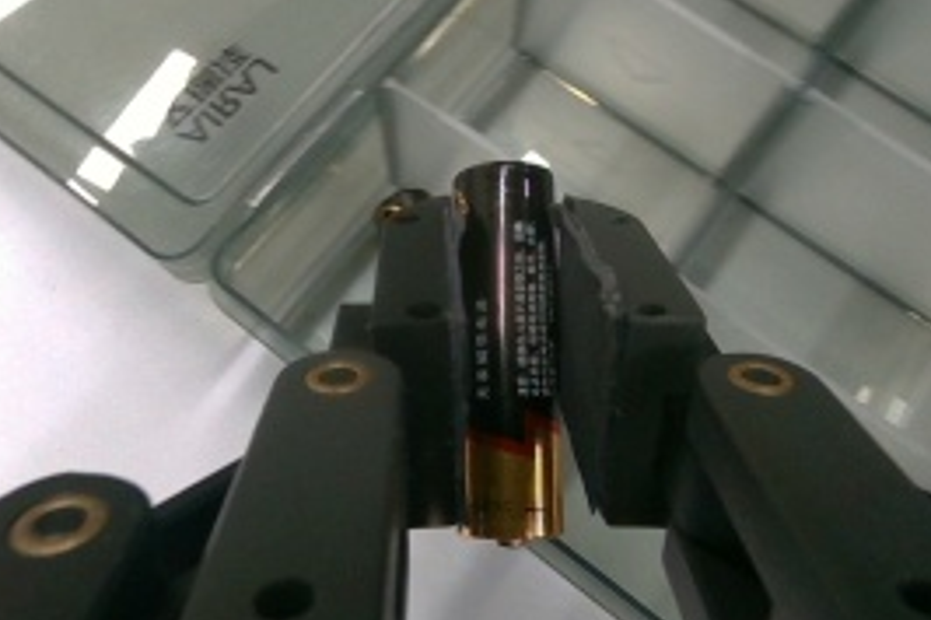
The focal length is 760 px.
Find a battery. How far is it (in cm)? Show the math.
Pixel: (502, 190)
Opposite edges: (505, 162), (513, 544)
Apparent span = sqrt((513 - 505)^2 + (544 - 162)^2) = 382 px
Physical span ≈ 5.7 cm
Depth = focal length * physical span / apparent span = 760 * 5.7 / 382 = 11.3 cm
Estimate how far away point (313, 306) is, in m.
0.172
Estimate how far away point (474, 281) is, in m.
0.110
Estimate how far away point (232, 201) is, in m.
0.157
